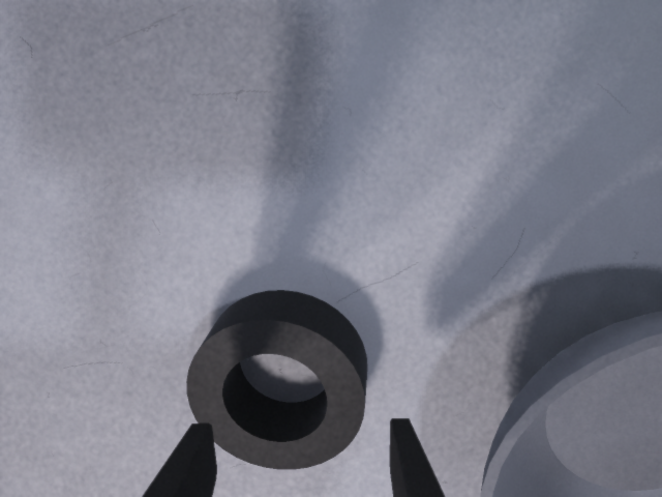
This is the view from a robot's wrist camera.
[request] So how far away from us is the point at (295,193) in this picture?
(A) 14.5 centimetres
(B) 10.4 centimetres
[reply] A
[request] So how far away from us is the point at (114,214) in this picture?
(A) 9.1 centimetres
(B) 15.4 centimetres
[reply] B
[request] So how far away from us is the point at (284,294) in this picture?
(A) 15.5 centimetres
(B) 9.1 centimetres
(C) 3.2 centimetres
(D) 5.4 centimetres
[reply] A
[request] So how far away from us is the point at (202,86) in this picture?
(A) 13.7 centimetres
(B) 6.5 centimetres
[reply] A
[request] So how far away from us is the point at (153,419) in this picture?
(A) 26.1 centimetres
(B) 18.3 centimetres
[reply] B
